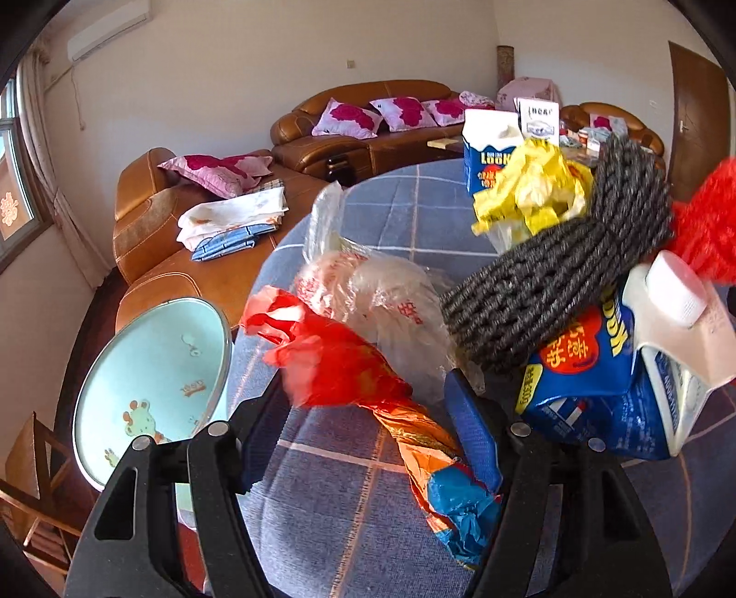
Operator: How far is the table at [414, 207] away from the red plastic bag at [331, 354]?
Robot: 25.2 centimetres
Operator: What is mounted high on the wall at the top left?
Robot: A white air conditioner
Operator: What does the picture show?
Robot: A gripper reaches over a cloth-covered table cluttered with wrappers, bags and cartons, in a living room with brown sofas.
